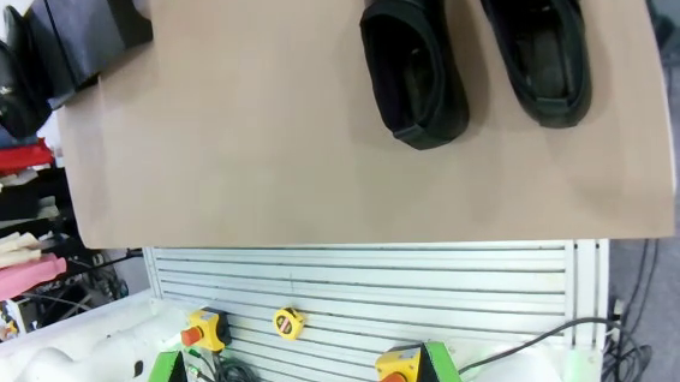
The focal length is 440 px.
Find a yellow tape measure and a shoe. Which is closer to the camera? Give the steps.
Yellow tape measure: pixel (288, 322), depth ≈ 80.7 cm
Shoe: pixel (409, 54), depth ≈ 39.0 cm
Comparison: 39.0 < 80.7
Closer: shoe
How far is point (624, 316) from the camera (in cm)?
104.5
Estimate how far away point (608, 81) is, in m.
0.300
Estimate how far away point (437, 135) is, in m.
0.356
